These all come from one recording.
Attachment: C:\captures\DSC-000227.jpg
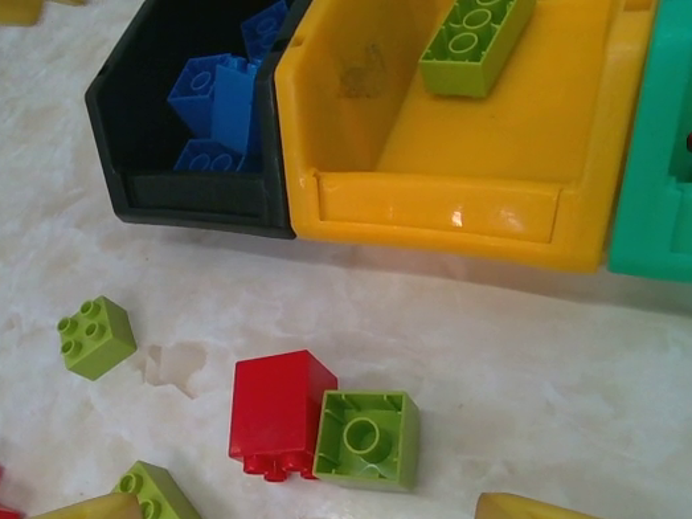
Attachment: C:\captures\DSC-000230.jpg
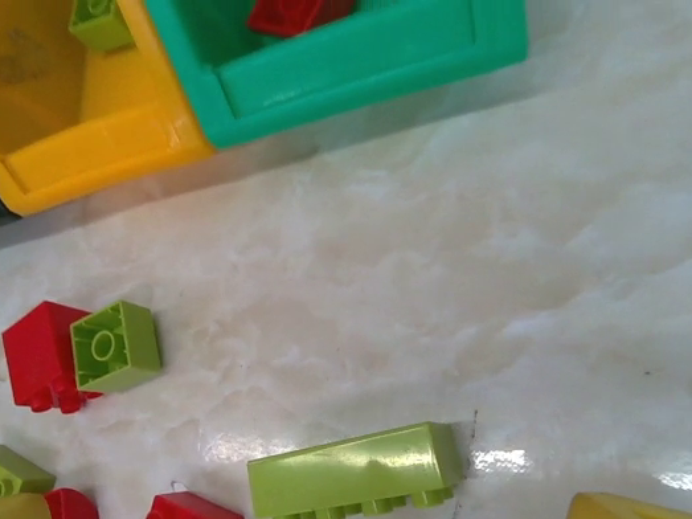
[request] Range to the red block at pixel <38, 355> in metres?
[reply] 0.231 m
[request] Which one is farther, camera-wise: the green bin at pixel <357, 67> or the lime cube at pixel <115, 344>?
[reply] the lime cube
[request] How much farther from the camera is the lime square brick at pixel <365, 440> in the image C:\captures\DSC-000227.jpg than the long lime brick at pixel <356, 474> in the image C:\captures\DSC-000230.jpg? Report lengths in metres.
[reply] 0.034 m
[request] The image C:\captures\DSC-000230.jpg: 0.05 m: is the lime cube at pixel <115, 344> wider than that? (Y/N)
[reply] N
